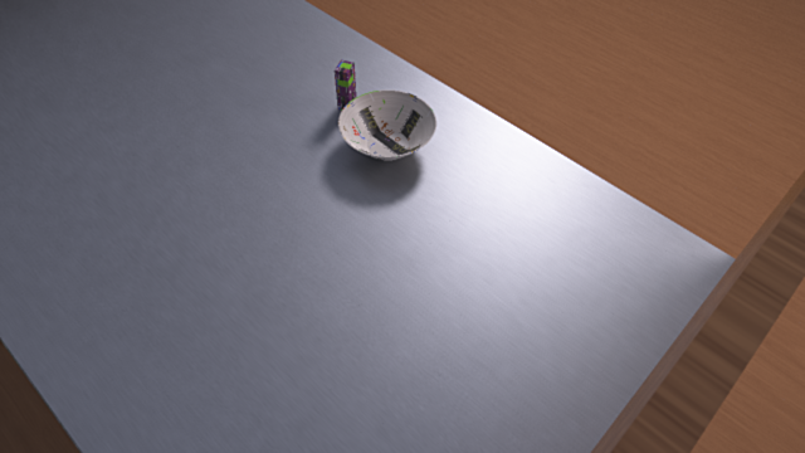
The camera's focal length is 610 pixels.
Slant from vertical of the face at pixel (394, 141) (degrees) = 90
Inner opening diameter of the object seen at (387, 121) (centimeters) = 15.9
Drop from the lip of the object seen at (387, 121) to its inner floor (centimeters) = 5.3
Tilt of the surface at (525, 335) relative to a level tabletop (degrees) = 0
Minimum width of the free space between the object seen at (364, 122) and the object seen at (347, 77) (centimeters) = 2.6
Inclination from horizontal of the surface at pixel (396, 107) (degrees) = 50
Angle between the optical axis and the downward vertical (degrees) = 38
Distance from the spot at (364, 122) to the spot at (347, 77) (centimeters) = 8.1
